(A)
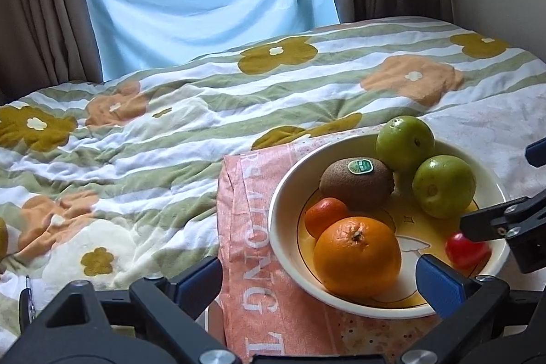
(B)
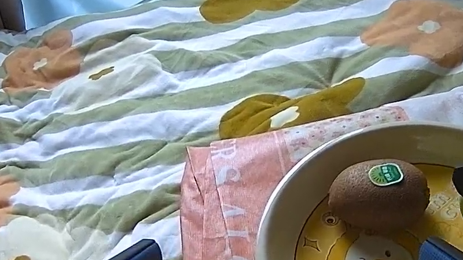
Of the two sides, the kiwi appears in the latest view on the right.
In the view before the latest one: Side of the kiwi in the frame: right.
